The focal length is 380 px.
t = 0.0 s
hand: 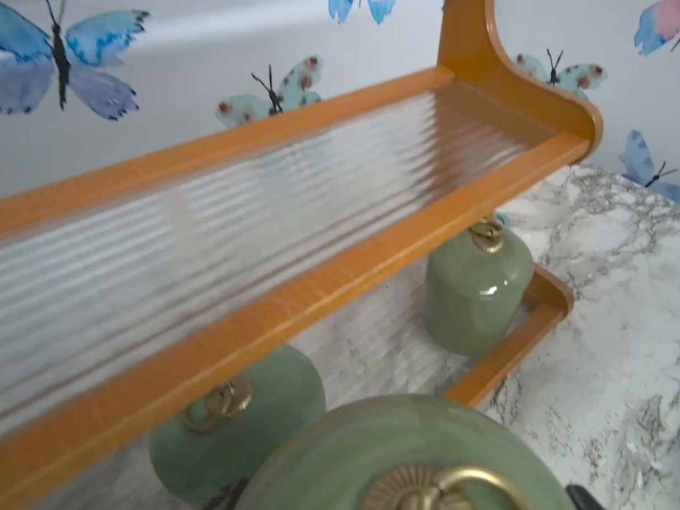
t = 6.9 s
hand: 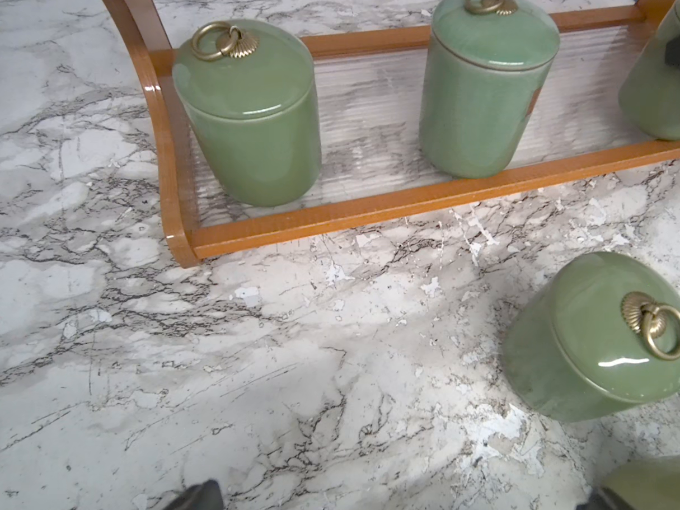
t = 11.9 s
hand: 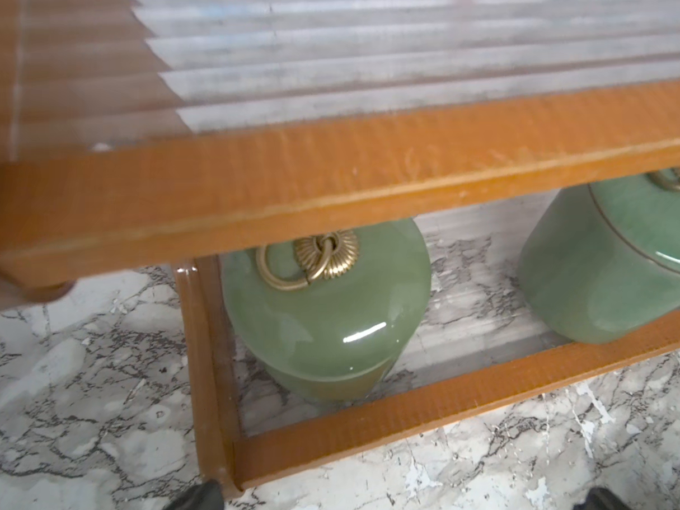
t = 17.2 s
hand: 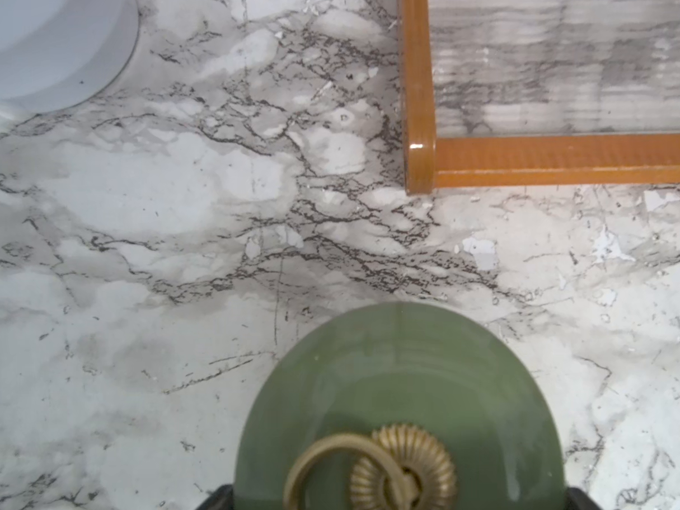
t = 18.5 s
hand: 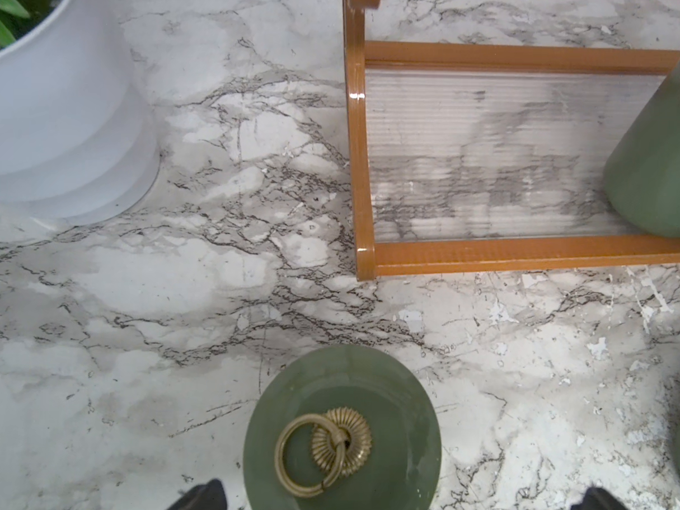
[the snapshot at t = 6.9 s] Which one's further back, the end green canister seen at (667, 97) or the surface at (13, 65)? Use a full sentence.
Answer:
For the end green canister seen at (667, 97) versus the surface at (13, 65), the deeper object is the surface at (13, 65).
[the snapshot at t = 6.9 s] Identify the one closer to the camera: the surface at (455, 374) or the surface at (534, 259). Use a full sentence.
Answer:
Looking at the surface at (455, 374) and the surface at (534, 259), the camera sits closer to the surface at (455, 374).
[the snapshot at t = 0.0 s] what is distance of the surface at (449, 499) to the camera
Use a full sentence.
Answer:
The picture puts the surface at (449, 499) at a depth of 2.5 inches.
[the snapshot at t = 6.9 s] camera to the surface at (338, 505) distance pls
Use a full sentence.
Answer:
The estimated depth of the surface at (338, 505) from the camera is 7.9 inches.
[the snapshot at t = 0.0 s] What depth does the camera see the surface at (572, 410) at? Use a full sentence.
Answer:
From the lens, the surface at (572, 410) is about 10.9 inches away.
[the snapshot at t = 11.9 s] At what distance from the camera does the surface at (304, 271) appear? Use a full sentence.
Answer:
Along the camera's viewing axis, the surface at (304, 271) is 5.0 inches out.
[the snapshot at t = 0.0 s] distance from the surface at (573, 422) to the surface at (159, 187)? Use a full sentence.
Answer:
The surface at (159, 187) lies at a distance from the surface at (573, 422) of about 12.9 inches.
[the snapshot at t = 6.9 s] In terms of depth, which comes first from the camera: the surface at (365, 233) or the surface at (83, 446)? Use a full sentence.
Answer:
Of the surface at (365, 233) and the surface at (83, 446), the lower depth value goes to the surface at (83, 446).
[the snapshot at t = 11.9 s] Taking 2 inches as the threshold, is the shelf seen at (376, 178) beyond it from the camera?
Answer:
yes
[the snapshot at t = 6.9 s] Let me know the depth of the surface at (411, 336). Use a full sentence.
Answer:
The surface at (411, 336) appears at a camera distance of 9.7 inches.
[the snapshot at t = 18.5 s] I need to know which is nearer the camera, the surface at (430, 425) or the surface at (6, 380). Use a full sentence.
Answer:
Of the surface at (430, 425) and the surface at (6, 380), nearest the camera position is the surface at (430, 425).
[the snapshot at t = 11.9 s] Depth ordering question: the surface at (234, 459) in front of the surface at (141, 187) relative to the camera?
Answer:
no
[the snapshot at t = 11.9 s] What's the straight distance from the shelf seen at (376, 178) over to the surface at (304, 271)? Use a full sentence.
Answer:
A string stretched from the shelf seen at (376, 178) to the surface at (304, 271) would measure 2.3 inches.
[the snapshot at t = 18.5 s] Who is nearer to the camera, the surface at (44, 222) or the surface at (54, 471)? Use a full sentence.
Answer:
Measured from the camera, the closer of the surface at (44, 222) and the surface at (54, 471) is the surface at (54, 471).
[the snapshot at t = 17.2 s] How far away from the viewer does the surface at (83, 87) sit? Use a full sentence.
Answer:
Looking through the camera, the surface at (83, 87) is about 8.0 inches away.
